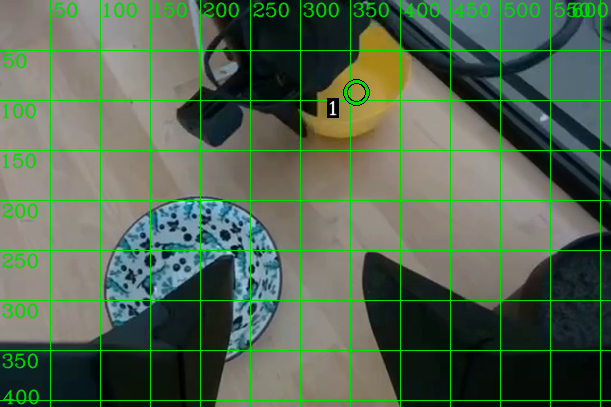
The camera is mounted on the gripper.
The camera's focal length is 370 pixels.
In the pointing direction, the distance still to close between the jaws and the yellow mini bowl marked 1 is 299 millimeters.
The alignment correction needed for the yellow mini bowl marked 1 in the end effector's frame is 88 millimeters to the right and 33 millimeters up.
